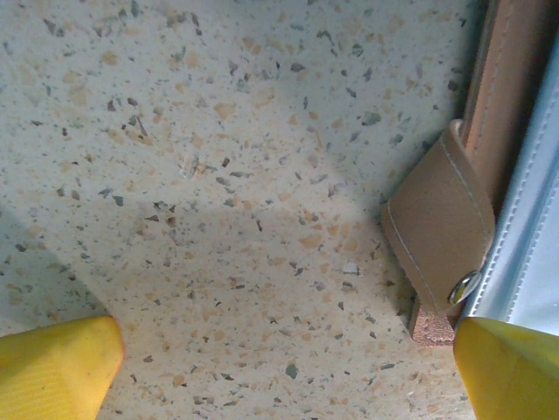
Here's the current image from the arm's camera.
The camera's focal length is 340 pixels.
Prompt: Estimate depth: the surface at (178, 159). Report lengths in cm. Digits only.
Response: 7.9

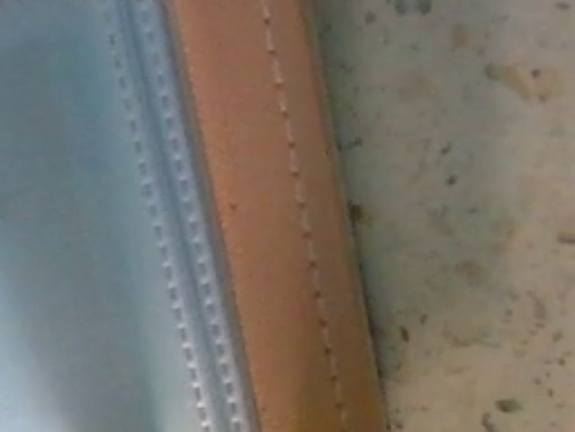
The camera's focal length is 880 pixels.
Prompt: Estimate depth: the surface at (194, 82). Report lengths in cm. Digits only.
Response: 9.0

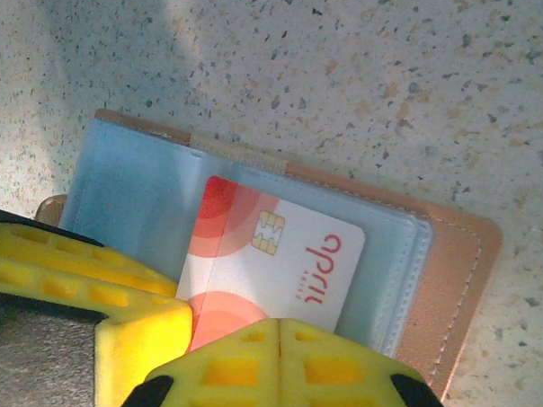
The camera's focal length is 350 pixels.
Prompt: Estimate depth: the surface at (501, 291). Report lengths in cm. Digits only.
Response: 8.0

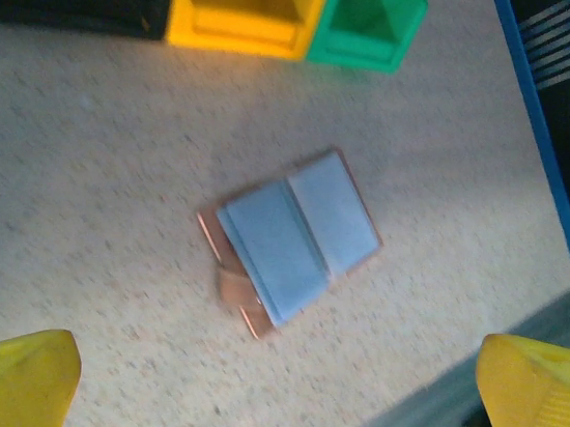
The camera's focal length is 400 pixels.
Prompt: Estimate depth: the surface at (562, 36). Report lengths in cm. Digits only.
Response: 65.7

